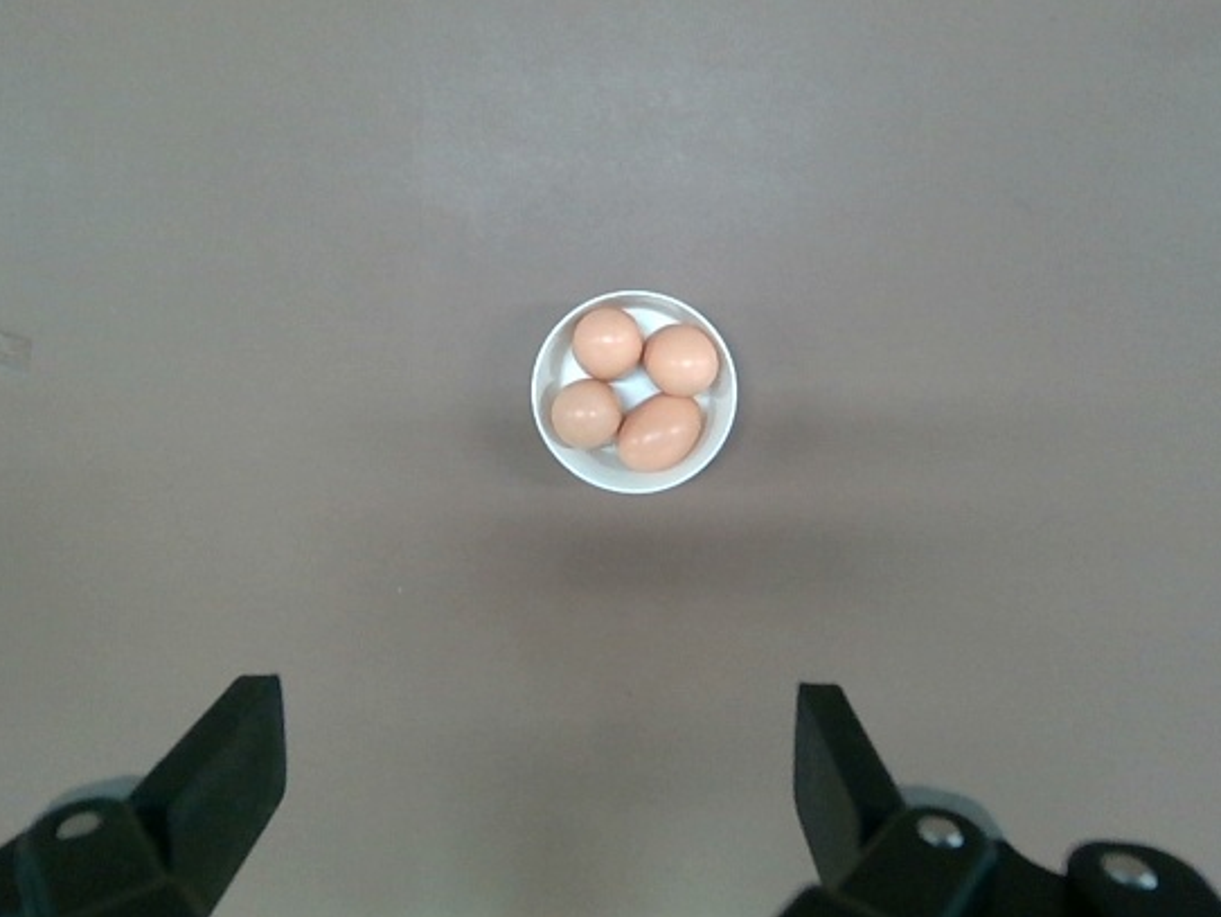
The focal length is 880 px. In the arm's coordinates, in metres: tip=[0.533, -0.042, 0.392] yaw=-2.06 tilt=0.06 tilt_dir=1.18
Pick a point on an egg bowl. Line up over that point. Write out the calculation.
Egg bowl: at (652, 309)
Spot straight below the gripper: (618, 411)
Offset right in the picture ≈ 0.020 m
Offset up in the picture ≈ 0.058 m
Picture right, in the arm's axes = (cos(yaw), sin(yaw)) = (cos(-2.06), sin(-2.06)) = (-0.470, -0.883)
Picture up, in the arm's axes = (-sin(yaw), cos(yaw)) = (0.883, -0.470)
Move = offset right · picture right + offset up · picture up = 0.020 · (-0.470, -0.883) + 0.058 · (0.883, -0.470) = (0.042, -0.045) m
New position = tip + move = (0.533, -0.042) + (0.042, -0.045) = (0.575, -0.087) m
Length of the move = √(0.042² + (-0.045)²) = 0.062 m
Lined up already (within 0.02 m)? 0.062 ≥ 0.02, so no
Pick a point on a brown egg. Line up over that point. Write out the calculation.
Brown egg: at (661, 429)
Spot straight below the gripper: (618, 411)
Offset right in the picture ≈ 0.024 m
Offset up in the picture ≈ -0.010 m
Picture right, in the arm's axes = (cos(yaw), sin(yaw)) = (cos(-2.06), sin(-2.06)) = (-0.470, -0.883)
Picture up, in the arm's axes = (-sin(yaw), cos(yaw)) = (0.883, -0.470)
Move = offset right · picture right + offset up · picture up = 0.024 · (-0.470, -0.883) + (-0.010) · (0.883, -0.470) = (-0.020, -0.016) m
New position = tip + move = (0.533, -0.042) + (-0.020, -0.016) = (0.513, -0.058) m
Length of the move = √((-0.020)² + (-0.016)²) = 0.026 m
Lined up already (within 0.02 m)? 0.026 ≥ 0.02, so no
